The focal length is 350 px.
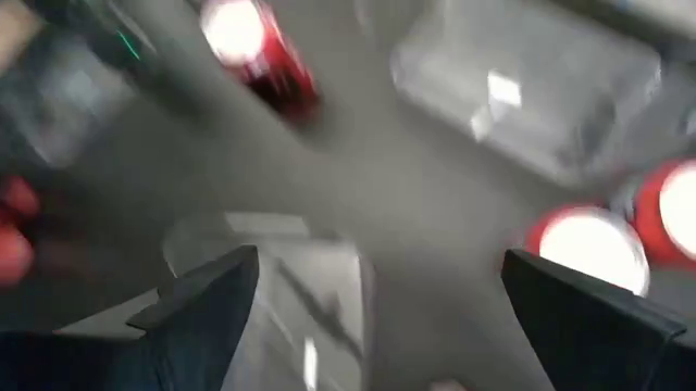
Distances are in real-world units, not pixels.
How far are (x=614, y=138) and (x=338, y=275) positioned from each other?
29.3 cm

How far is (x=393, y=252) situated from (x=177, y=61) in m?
0.369

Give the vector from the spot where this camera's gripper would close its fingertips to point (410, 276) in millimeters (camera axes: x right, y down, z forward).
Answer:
(48, 58, 239)

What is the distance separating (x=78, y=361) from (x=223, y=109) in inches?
16.58

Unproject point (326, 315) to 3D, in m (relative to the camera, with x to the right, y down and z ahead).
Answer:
(-0.024, 0.118, 0.355)

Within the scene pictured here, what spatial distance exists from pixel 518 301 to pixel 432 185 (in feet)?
0.864

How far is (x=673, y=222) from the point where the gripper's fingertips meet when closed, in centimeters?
20.4

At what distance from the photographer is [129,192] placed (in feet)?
1.443

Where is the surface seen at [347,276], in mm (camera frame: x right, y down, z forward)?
(-4, 79, 358)

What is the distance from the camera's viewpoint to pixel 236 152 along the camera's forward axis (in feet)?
1.355

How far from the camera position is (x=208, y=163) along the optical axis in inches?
16.50

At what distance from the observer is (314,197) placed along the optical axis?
0.383 m

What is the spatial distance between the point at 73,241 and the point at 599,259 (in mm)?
559

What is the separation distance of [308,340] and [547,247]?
240mm

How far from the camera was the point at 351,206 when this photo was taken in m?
0.373

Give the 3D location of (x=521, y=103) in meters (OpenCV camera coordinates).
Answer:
(0.168, -0.094, 0.347)

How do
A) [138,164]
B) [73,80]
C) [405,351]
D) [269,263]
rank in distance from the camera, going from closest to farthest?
1. [405,351]
2. [269,263]
3. [138,164]
4. [73,80]

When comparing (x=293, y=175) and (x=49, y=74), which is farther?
(x=49, y=74)

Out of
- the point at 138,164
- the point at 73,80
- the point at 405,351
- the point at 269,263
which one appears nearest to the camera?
the point at 405,351

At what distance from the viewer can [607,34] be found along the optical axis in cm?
33.8

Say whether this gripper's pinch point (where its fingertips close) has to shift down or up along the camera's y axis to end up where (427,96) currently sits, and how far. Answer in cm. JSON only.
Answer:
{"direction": "up", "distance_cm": 12.6}

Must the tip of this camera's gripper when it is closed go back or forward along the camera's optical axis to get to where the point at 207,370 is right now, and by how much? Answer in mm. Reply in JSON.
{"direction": "back", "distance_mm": 33}

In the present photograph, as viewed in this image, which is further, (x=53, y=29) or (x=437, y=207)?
(x=53, y=29)

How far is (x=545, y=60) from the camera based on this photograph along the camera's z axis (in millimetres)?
348

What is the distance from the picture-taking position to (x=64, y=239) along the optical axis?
45.2 cm

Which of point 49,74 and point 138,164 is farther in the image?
point 49,74

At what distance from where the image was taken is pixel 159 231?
42.0 centimetres
